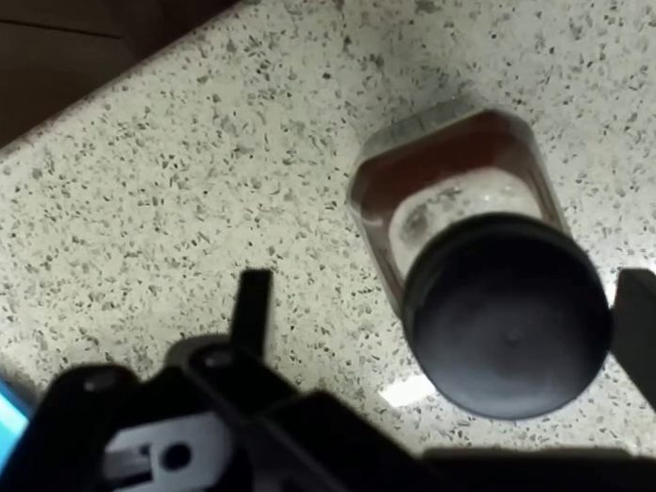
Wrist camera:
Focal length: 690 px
[request] Tell me the distance from the viewpoint to the bottle located at <459, 148>. (Unit: mm) Reply in plain English.
[reply] 199 mm, roughly.
[request] Tell me the distance from the viewpoint to the point at <77, 82>. (Unit: mm) Reply in plain English.
[reply] 841 mm, roughly.
[request] Tell me the distance from the viewpoint to the point at <331, 116>. (Unit: mm) Reply in plain English.
[reply] 339 mm, roughly.
